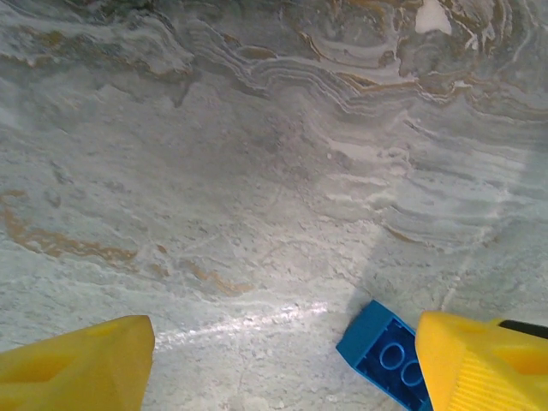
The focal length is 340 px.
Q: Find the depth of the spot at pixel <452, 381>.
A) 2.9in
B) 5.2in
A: A) 2.9in
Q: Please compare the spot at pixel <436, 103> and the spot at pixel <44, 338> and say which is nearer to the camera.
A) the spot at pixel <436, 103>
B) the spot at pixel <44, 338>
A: B) the spot at pixel <44, 338>
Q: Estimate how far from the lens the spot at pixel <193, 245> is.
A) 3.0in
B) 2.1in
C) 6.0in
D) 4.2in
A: C) 6.0in
